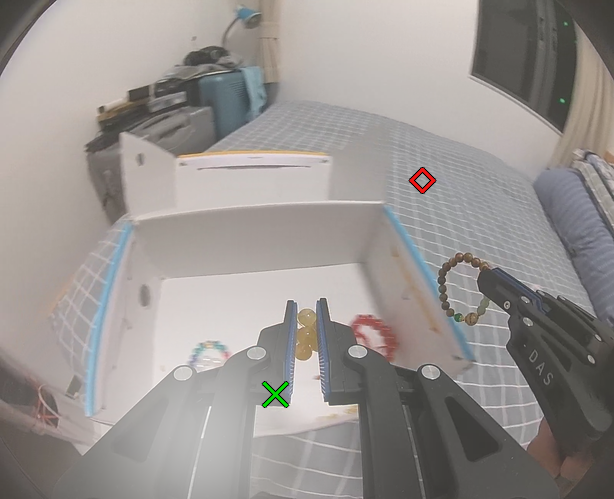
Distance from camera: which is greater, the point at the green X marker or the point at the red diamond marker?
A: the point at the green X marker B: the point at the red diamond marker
B: the point at the red diamond marker
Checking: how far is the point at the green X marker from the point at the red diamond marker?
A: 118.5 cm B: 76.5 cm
B: 76.5 cm
